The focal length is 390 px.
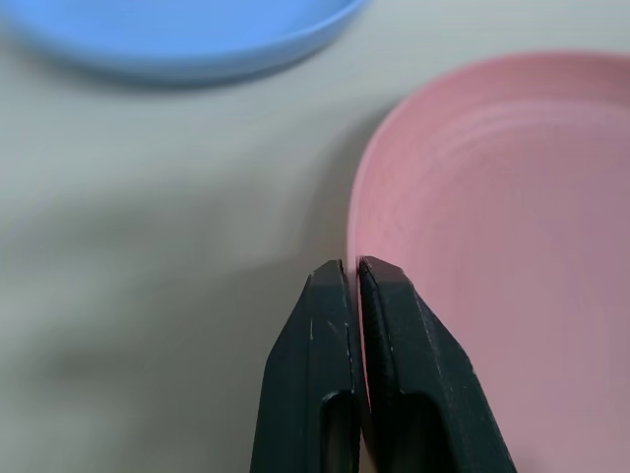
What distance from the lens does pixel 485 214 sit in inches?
5.32

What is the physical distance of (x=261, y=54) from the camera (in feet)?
0.541

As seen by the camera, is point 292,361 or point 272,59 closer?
point 292,361

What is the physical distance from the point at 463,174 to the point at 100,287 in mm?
131

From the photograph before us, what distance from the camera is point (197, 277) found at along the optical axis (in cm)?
12.5

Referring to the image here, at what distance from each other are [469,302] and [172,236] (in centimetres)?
9.9

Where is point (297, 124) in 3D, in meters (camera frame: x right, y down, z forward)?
(-0.007, -0.048, 0.163)

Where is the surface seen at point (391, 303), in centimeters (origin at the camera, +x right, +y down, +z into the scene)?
(1.4, 1.2, 7.3)

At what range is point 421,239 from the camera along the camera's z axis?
13.0 centimetres

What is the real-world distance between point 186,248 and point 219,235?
0.012 meters

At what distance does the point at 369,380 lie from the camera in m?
0.073

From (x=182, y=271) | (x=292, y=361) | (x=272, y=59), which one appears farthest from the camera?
(x=272, y=59)

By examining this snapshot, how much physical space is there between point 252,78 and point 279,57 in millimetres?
17

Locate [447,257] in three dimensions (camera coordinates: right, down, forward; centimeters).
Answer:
(4.3, 0.6, 12.6)

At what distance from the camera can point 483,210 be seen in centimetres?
13.6

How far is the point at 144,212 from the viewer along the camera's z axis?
0.139 meters

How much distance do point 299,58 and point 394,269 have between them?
5.58 inches

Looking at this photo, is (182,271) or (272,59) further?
(272,59)

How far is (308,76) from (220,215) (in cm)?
8.6

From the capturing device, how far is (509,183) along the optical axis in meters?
0.142

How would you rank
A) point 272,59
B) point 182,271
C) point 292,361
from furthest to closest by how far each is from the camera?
point 272,59, point 182,271, point 292,361

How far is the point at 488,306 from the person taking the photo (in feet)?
0.382

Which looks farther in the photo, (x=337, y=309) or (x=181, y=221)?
(x=181, y=221)
